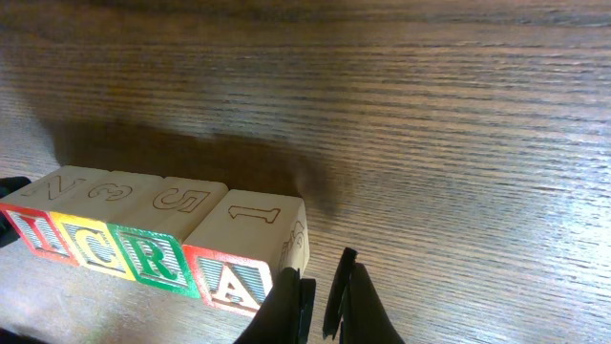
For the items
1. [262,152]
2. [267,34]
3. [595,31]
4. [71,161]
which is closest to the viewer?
[595,31]

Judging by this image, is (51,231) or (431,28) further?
(51,231)

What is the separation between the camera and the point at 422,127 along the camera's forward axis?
0.083 m

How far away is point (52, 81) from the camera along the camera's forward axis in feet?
0.404

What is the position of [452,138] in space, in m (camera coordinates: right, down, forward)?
(0.040, -0.009, 0.082)

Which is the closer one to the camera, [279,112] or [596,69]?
[596,69]

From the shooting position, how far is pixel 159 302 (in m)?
0.191

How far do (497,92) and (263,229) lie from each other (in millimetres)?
74

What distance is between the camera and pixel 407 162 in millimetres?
90

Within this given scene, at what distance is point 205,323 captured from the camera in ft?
0.609

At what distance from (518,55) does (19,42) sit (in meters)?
0.167

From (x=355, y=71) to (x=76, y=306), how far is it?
11.37 inches

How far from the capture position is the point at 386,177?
94 mm

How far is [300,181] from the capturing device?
0.106 m

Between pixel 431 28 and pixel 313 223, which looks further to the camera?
pixel 313 223

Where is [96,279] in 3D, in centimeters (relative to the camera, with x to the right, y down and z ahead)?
(-13.8, 7.3, 20.6)

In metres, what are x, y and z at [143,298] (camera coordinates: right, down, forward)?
(-0.102, 0.082, 0.197)

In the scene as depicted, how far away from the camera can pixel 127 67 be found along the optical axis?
0.347 feet

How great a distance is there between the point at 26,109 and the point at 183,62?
0.319 feet

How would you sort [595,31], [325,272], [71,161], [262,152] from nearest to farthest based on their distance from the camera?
[595,31] < [262,152] < [325,272] < [71,161]

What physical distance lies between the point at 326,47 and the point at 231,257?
0.210 ft

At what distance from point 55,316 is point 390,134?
343 mm

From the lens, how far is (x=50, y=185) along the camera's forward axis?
12.7 cm
